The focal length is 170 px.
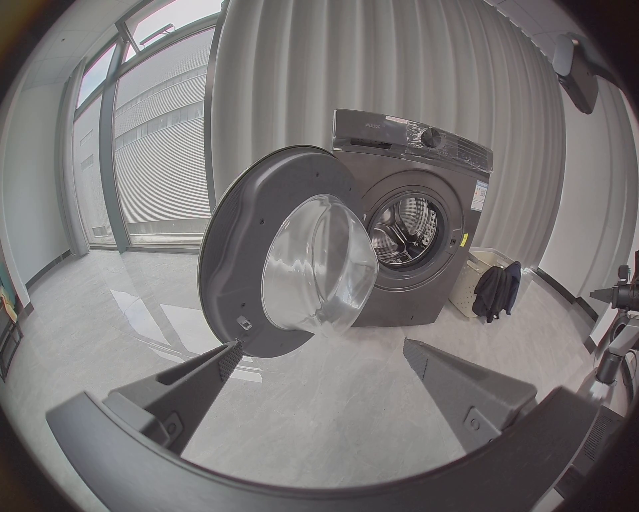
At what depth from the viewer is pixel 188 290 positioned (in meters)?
0.929

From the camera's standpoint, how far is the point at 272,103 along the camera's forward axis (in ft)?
2.521

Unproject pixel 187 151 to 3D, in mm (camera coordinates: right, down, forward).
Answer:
(-952, -755, 947)

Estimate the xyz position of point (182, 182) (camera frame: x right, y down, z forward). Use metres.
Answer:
(-1.057, -0.568, 1.065)

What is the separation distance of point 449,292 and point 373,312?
37.2 centimetres

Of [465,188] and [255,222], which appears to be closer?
[255,222]

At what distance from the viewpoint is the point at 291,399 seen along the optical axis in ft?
1.574

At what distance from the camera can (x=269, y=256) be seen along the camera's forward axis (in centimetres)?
24.9

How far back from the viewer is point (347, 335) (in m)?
0.747

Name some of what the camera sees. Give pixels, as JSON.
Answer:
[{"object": "tall window", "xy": [153, 133]}]

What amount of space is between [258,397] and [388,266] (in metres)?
0.692

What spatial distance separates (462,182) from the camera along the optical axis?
18.04 inches

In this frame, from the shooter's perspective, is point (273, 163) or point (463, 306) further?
point (463, 306)

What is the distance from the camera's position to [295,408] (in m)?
0.453

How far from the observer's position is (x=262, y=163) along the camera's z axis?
8.23 inches

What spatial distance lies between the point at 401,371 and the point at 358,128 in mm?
859

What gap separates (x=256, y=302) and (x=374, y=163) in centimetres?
47.4

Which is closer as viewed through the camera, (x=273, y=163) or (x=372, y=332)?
(x=273, y=163)
